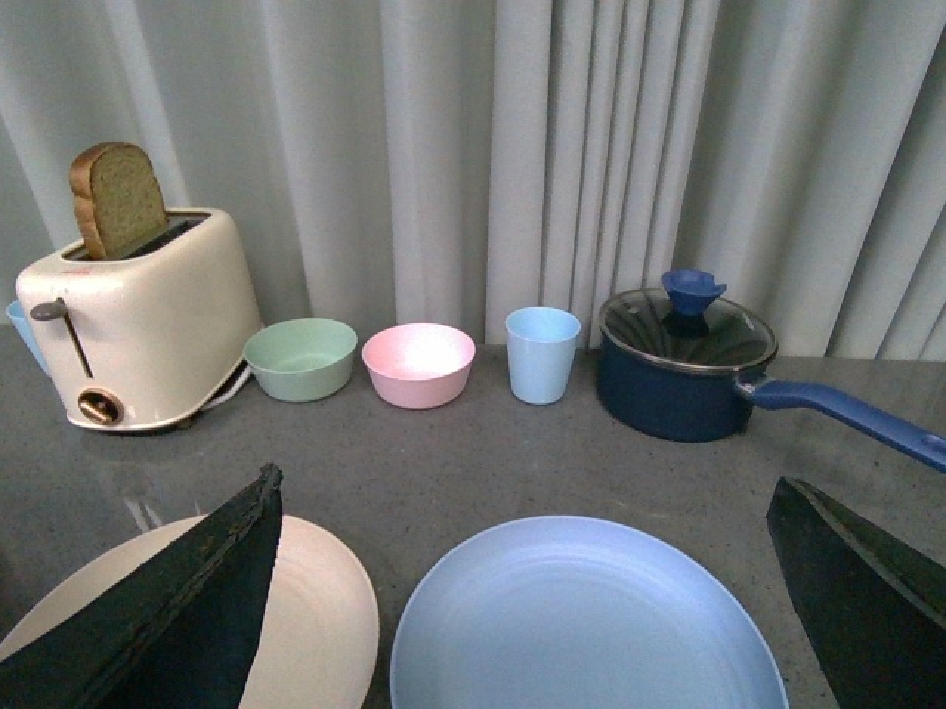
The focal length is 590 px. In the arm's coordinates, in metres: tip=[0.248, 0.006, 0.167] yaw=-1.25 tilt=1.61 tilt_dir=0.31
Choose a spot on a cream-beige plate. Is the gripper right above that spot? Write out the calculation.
Cream-beige plate: pixel (317, 656)
Going straight down, the gripper lands: below the picture
Gap right in the picture ≈ -0.111 m
Gap up in the picture ≈ 0.157 m
Picture right, in the arm's axes = (cos(yaw), sin(yaw)) = (cos(-1.25), sin(-1.25)) = (0.315, -0.949)
Picture up, in the arm's axes = (-sin(yaw), cos(yaw)) = (0.949, 0.315)
Move = gap right · picture right + gap up · picture up = -0.111 · (0.315, -0.949) + 0.157 · (0.949, 0.315) = (0.114, 0.155) m
Goal = tip + move = (0.248, 0.006) + (0.114, 0.155) = (0.362, 0.161) m
Distance to move = √(0.114² + 0.155²) = 0.192 m
Lined up (within 0.02 m)? 0.192 ≥ 0.02, so no
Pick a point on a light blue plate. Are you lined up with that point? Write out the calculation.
Light blue plate: pixel (550, 612)
Going straight down, the gripper lands: below the picture
Gap right in the picture ≈ 0.036 m
Gap up in the picture ≈ 0.192 m
Picture right, in the arm's axes = (cos(yaw), sin(yaw)) = (cos(-1.25), sin(-1.25)) = (0.315, -0.949)
Picture up, in the arm's axes = (-sin(yaw), cos(yaw)) = (0.949, 0.315)
Move = gap right · picture right + gap up · picture up = 0.036 · (0.315, -0.949) + 0.192 · (0.949, 0.315) = (0.194, 0.026) m
Goal = tip + move = (0.248, 0.006) + (0.194, 0.026) = (0.442, 0.032) m
Distance to move = √(0.194² + 0.026²) = 0.196 m
Lined up (within 0.02 m)? 0.196 ≥ 0.02, so no
